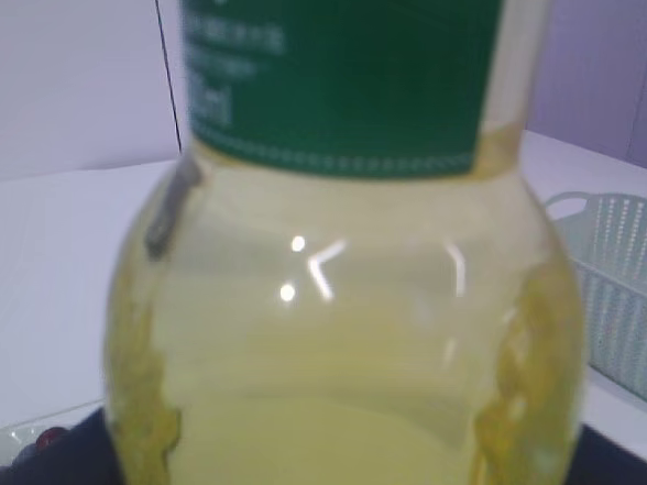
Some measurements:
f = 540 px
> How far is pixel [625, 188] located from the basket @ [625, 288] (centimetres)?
44.9
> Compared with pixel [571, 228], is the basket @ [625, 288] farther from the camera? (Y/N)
N
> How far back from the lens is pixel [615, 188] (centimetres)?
75.3
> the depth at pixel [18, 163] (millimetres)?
844
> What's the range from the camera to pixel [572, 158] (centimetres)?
86.0
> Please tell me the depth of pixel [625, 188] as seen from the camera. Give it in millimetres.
752
